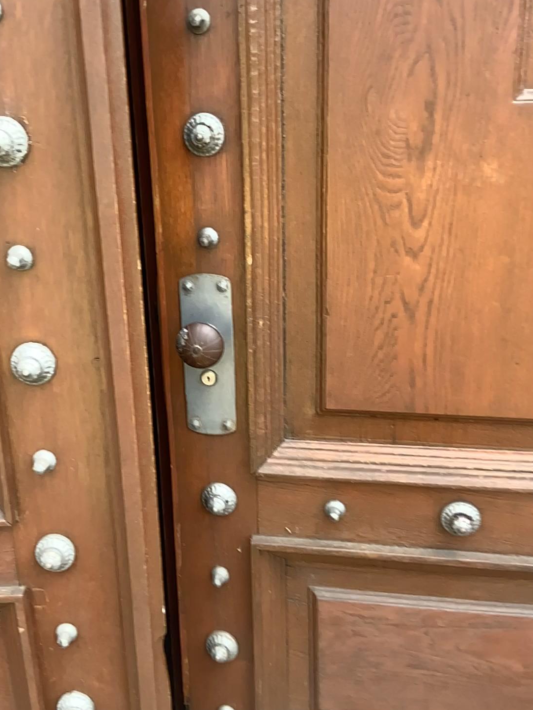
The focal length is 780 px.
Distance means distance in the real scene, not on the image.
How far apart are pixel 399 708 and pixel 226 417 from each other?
0.64m

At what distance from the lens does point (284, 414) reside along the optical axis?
1.29m

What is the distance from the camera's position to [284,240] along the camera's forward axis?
3.92ft

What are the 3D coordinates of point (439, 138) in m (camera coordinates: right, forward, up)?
(0.24, 1.10, 0.30)

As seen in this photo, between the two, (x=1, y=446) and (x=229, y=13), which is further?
(x=1, y=446)

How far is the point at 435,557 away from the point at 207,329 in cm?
54

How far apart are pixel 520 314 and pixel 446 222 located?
0.58ft

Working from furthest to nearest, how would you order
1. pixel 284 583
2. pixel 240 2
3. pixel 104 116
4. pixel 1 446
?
pixel 284 583 → pixel 1 446 → pixel 240 2 → pixel 104 116

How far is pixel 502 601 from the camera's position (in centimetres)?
134

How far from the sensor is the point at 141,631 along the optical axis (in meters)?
1.23

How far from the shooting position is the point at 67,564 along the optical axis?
47.3 inches

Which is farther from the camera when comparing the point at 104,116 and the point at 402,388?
the point at 402,388

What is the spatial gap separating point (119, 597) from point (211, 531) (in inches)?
8.4

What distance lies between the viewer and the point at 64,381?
110 cm

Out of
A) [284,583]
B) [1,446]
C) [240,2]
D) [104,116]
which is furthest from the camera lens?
[284,583]

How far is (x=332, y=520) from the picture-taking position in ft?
4.35

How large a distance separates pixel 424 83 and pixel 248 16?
260 millimetres

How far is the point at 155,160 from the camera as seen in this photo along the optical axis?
1.16 metres

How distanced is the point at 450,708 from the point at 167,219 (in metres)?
0.99

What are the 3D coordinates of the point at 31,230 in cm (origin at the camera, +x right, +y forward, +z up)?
(-32, 104, 17)

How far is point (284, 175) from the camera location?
3.81 feet

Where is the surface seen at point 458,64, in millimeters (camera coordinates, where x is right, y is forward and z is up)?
(259, 1066, 394)
